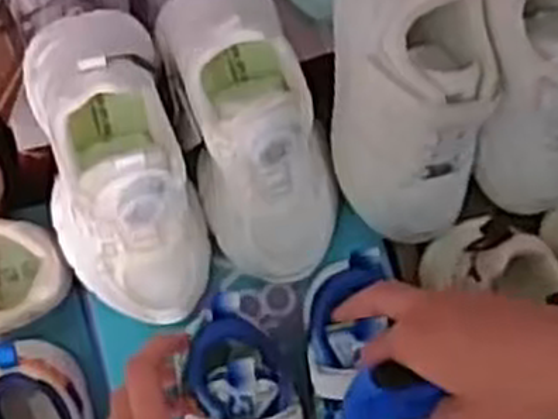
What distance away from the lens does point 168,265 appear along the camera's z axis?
0.65 meters

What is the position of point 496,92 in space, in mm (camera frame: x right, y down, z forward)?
(125, -67, 640)

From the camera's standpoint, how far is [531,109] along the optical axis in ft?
2.11

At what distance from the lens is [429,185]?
67.1 centimetres

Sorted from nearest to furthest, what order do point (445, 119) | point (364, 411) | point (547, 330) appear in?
point (547, 330) → point (364, 411) → point (445, 119)

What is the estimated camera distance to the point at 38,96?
2.071 ft

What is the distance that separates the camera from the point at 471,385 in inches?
19.92

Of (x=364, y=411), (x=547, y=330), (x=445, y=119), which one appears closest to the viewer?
(x=547, y=330)

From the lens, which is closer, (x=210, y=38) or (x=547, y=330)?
(x=547, y=330)

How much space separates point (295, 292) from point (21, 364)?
0.585ft

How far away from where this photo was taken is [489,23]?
63.1 centimetres

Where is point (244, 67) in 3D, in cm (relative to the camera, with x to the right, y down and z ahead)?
(-2.1, -8.7, 66.4)

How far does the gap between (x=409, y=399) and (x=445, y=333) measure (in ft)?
0.15

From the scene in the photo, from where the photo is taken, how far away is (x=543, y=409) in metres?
0.49

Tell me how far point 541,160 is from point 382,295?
16.4 centimetres

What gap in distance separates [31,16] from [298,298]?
0.797 ft

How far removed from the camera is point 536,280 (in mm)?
677

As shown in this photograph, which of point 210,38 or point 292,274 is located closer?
point 210,38

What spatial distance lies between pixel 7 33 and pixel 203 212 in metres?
0.17

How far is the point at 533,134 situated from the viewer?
66.3 centimetres

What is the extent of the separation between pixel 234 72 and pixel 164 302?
14.7 cm

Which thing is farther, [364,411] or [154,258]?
[154,258]

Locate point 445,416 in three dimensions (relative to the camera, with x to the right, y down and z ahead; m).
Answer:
(0.080, 0.100, 0.527)
